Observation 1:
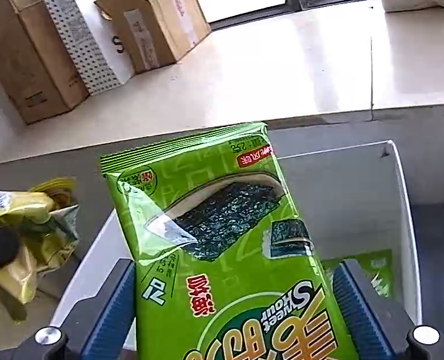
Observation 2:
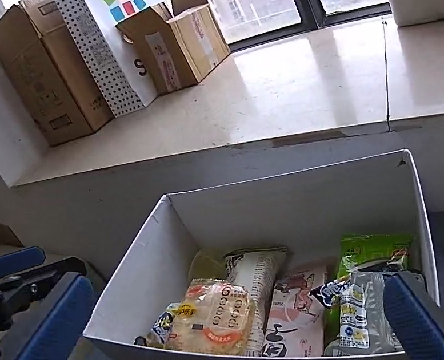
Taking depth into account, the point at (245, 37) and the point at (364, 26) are 15 inches apart.
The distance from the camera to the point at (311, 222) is 15 inches.
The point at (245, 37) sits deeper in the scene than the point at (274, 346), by 26 inches.
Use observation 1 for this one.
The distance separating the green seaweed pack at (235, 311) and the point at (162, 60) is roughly 29 inches.
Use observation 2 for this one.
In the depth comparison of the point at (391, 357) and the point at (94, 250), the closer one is the point at (391, 357).
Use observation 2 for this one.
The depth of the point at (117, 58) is 30 inches.
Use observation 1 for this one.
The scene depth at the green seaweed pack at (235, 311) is 4 inches.
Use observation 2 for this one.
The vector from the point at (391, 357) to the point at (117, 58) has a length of 31 inches.
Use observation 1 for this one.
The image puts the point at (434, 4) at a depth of 20 inches.
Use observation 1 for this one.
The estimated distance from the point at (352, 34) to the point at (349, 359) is 22 inches.
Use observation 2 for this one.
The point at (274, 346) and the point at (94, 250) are 26 inches apart.
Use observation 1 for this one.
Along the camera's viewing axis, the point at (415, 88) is 13 inches out.
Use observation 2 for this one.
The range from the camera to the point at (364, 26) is 27 inches.
